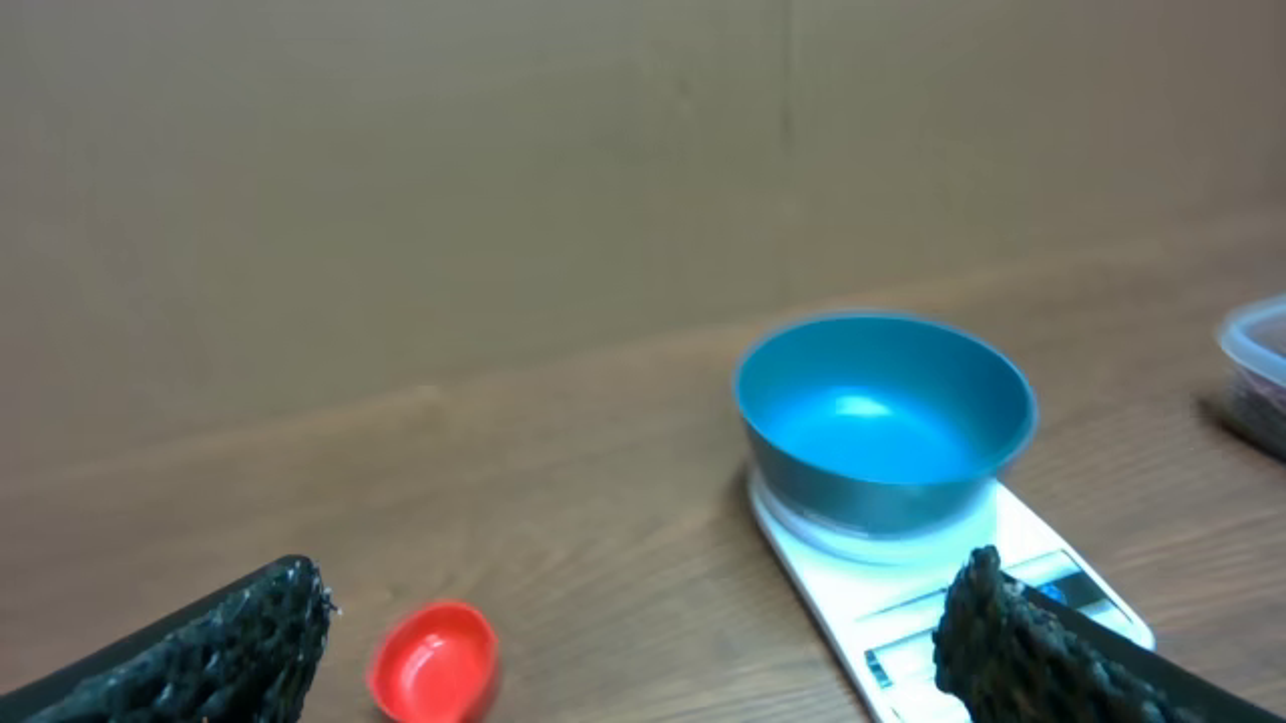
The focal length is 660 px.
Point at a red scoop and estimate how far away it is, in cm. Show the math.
Location: (431, 679)
Endpoints: (374, 661), (497, 661)
Span in pixels = 497 - 374 = 123 px
True span ≈ 6.4 cm
Distance from the camera = focal length * true span / span in pixels = 660 * 6.4 / 123 = 34.3 cm
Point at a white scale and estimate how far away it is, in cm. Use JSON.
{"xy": [873, 583], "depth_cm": 36.3}
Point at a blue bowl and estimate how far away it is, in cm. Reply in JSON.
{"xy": [887, 404], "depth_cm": 45.4}
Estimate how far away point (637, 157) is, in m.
0.581
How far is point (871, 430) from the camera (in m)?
0.443
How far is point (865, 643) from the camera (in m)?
0.336
